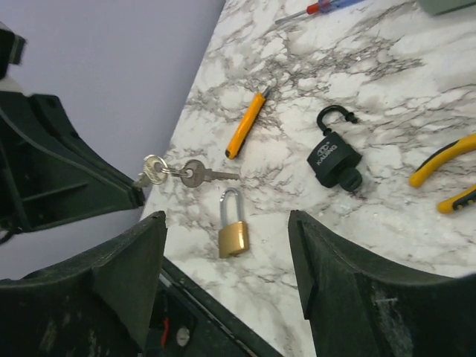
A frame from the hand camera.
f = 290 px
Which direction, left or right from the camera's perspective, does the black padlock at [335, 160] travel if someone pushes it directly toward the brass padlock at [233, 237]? Left.
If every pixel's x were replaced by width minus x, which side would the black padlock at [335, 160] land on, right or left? Left.
